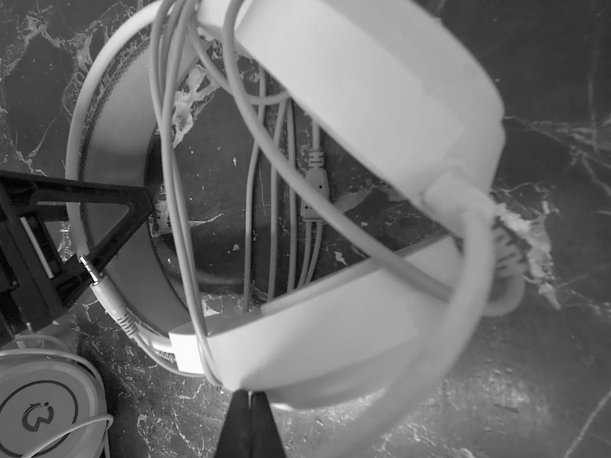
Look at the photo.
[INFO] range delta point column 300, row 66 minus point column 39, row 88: -5.5 inches
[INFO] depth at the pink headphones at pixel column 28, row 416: 7.4 inches
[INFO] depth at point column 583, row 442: 6.5 inches
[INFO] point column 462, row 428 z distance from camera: 6.9 inches
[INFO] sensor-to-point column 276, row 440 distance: 2.8 inches
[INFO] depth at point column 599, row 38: 5.6 inches
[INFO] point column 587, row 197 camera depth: 6.0 inches
